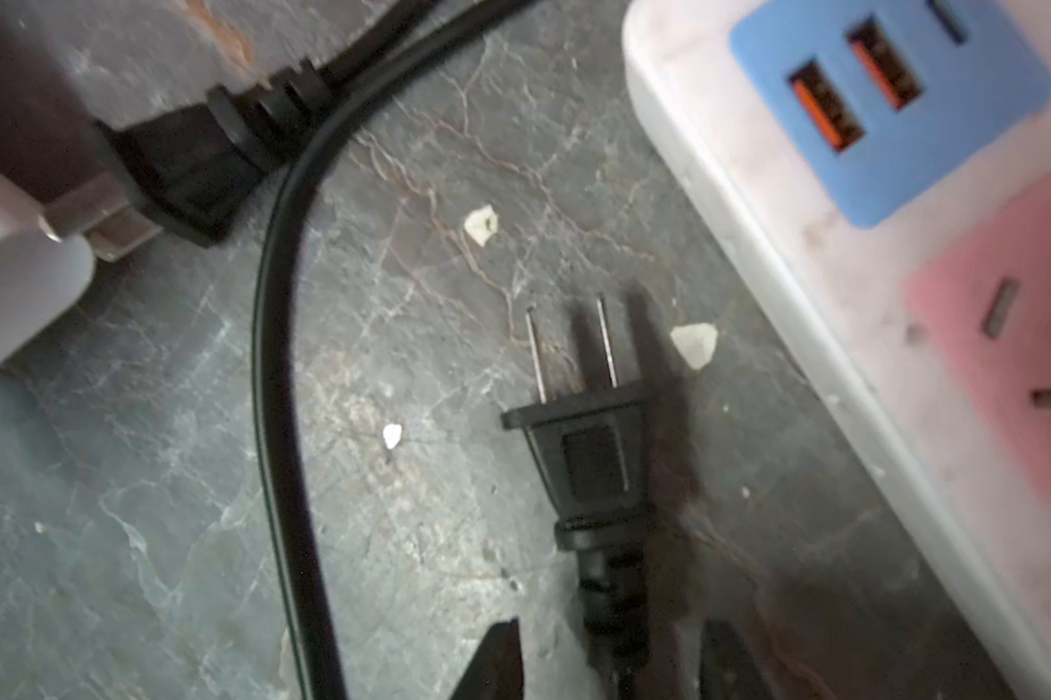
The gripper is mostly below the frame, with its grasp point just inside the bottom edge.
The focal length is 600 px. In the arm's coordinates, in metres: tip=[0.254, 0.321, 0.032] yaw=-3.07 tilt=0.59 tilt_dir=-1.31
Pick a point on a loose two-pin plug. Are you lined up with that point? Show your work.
Loose two-pin plug: at (586, 445)
Spot straight below the gripper: (621, 645)
Offset right in the image ≈ -0.006 m
Offset up in the image ≈ 0.031 m
Image right, in the arm's axes = (cos(yaw), sin(yaw)) = (cos(-3.07), sin(-3.07)) = (-0.997, -0.072)
Image up, in the arm's axes = (-sin(yaw), cos(yaw)) = (0.072, -0.997)
Move = offset right · image right + offset up · image up = -0.006 · (-0.997, -0.072) + 0.031 · (0.072, -0.997) = (0.008, -0.030) m
New position = tip + move = (0.254, 0.321) + (0.008, -0.030) = (0.262, 0.291) m
Length of the move = √(0.008² + (-0.030)²) = 0.031 m
Lined up (within 0.02 m)? 0.031 ≥ 0.02, so no
